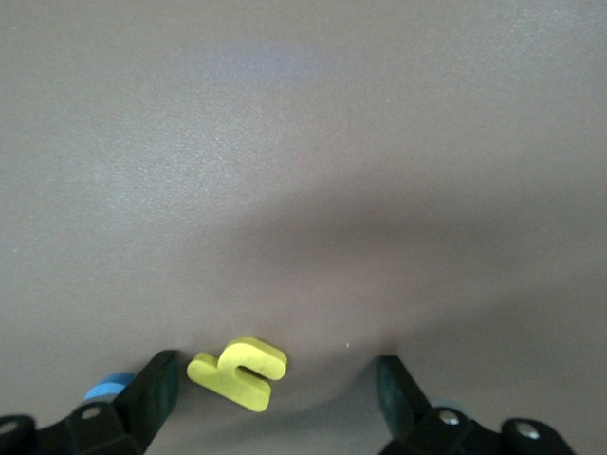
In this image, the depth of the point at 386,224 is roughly 139mm.
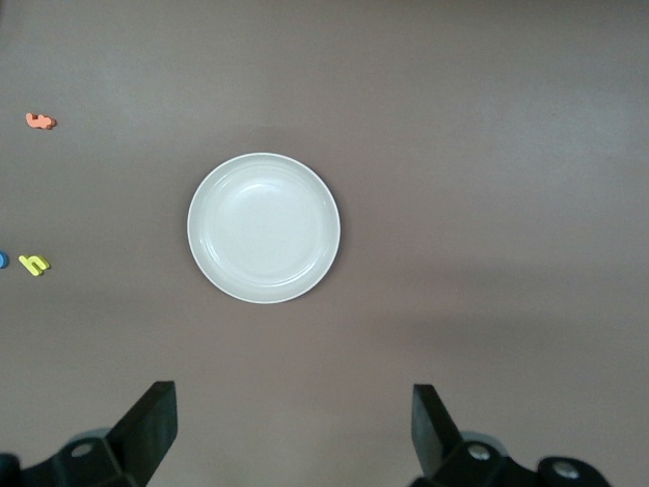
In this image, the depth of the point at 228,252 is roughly 547mm.
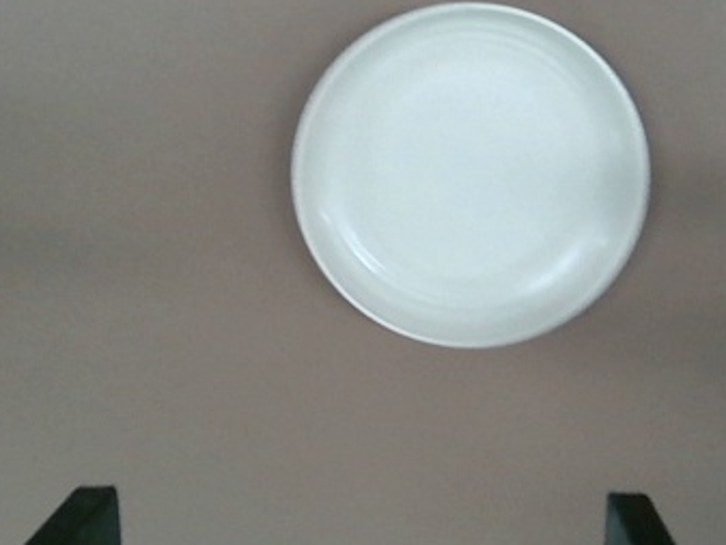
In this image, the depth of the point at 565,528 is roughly 560mm.
